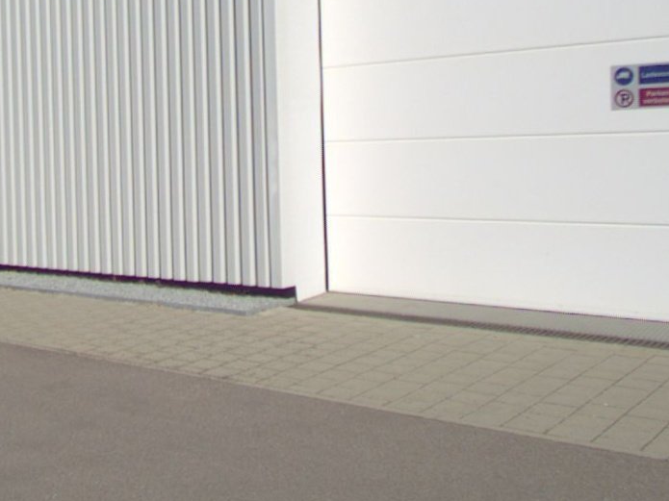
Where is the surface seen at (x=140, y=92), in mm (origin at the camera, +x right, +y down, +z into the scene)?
(-1715, -1356, 8337)

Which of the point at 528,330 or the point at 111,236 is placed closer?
the point at 528,330

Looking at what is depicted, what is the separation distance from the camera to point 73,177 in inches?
349

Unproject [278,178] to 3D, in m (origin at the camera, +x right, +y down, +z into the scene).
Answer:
(-0.45, -0.55, 7.67)

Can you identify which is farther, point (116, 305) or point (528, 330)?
point (116, 305)

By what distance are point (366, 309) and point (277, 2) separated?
2.47 meters

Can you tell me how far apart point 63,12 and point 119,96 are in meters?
1.08

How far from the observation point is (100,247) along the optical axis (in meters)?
8.78

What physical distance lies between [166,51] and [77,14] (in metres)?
1.17

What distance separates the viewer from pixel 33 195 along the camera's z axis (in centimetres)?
916

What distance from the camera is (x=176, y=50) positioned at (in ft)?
26.5

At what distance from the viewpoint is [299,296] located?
26.0ft

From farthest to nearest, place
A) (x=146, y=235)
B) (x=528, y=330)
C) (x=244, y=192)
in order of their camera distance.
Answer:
(x=146, y=235) → (x=244, y=192) → (x=528, y=330)

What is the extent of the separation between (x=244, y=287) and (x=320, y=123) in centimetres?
148

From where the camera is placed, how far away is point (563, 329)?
24.0ft

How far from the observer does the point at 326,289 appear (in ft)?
27.0

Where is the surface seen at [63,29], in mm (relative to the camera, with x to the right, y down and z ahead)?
(-2572, -2045, 8782)

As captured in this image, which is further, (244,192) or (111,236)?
(111,236)

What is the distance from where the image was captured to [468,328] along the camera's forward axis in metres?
7.49

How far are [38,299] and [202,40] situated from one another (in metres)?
2.64

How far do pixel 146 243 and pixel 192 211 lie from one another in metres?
0.63

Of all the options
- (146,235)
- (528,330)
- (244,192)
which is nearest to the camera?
(528,330)

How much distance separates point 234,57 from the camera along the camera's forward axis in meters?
7.80
